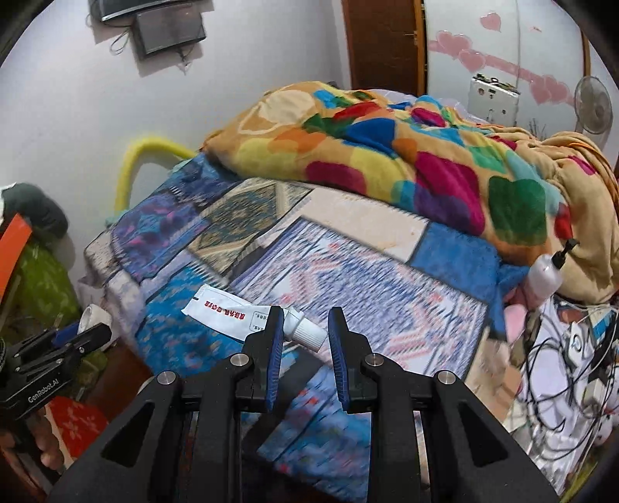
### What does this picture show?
A gripper's dark jaws are at a white tube with a ridged cap, above a bed with a patchwork-patterned cover in a cluttered room.

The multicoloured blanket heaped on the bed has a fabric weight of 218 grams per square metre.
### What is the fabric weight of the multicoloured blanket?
218 grams per square metre

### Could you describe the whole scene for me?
A bed with a blue and cream patchwork-patterned cover fills the middle of a cluttered room, with a bright multicoloured blanket heaped at its far side. A dark two-jawed gripper reaches in from the bottom towards a white tube, and a tangle of cables and small items lies on the right. Behind the bed are a pale wall, a brown door, a white surface decorated with pink hearts and a small fan.

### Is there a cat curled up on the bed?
No, there isn't.

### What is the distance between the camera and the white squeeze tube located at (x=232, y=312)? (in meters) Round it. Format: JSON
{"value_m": 0.14}

